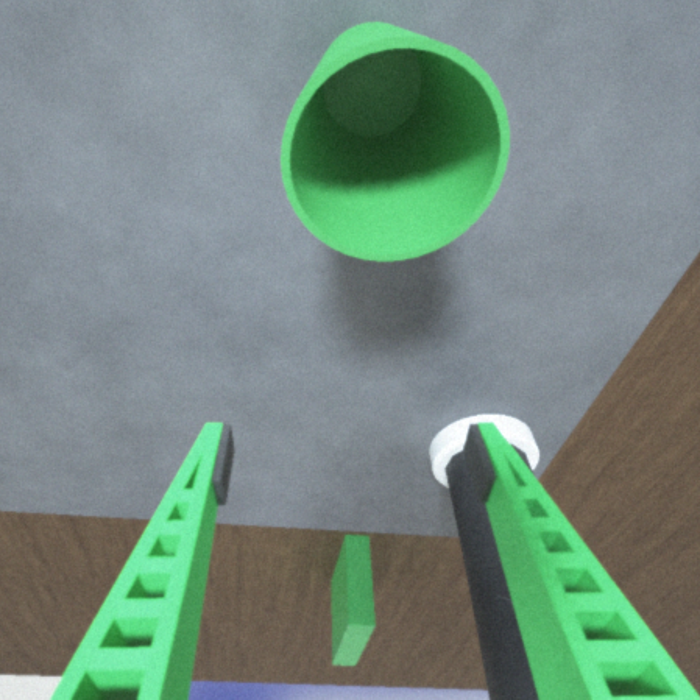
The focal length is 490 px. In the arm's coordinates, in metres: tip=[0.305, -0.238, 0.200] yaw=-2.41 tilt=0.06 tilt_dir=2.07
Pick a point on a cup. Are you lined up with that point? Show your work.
Cup: pixel (393, 144)
Going straight down, the gripper lands at: (336, 174)
Offset right in the picture ≈ 0.028 m
Offset up in the picture ≈ 0.023 m
Picture right, in the arm's axes = (cos(yaw), sin(yaw)) = (cos(-2.41), sin(-2.41)) = (-0.744, -0.668)
Picture up, in the arm's axes = (-sin(yaw), cos(yaw)) = (0.668, -0.744)
Move = offset right * picture right + offset up * picture up = 0.028 * (-0.744, -0.668) + 0.023 * (0.668, -0.744) = (-0.005, -0.036) m
Goal = tip + move = (0.305, -0.238) + (-0.005, -0.036) = (0.300, -0.274) m
Length of the move = sqrt((-0.005)^2 + (-0.036)^2) = 0.036 m
Lined up (within 0.02 m)? 0.036 >= 0.02, so no
